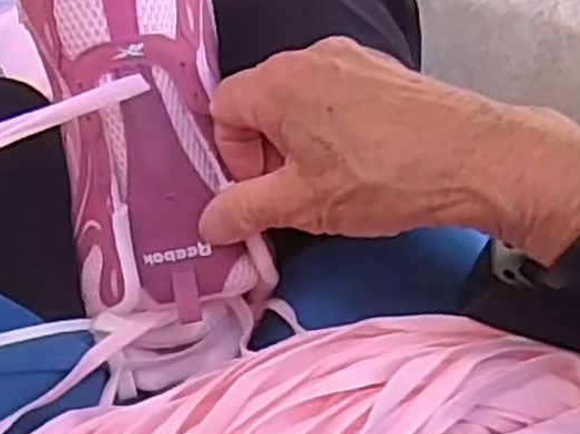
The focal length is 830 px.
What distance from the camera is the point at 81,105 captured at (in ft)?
1.033

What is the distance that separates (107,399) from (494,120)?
0.201m

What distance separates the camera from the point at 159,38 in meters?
0.360

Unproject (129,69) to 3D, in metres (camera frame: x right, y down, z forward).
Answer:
(-0.068, -0.062, 0.351)

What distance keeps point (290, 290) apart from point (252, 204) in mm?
70

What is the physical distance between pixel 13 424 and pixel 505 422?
19.4 centimetres

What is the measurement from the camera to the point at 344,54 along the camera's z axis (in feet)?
1.042

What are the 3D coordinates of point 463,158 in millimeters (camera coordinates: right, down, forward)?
(53, -18, 280)

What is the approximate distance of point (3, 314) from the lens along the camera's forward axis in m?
0.356

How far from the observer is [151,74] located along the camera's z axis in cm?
35.4

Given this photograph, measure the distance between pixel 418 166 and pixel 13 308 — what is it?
188 mm

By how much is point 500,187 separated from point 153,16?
167 mm

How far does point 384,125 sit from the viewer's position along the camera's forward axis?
291 millimetres

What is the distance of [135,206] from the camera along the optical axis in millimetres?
354

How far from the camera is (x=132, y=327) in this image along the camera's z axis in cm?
37.2

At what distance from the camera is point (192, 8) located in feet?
1.246

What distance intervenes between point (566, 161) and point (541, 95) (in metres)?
0.551

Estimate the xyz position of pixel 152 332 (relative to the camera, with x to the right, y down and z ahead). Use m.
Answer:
(-0.063, 0.053, 0.375)
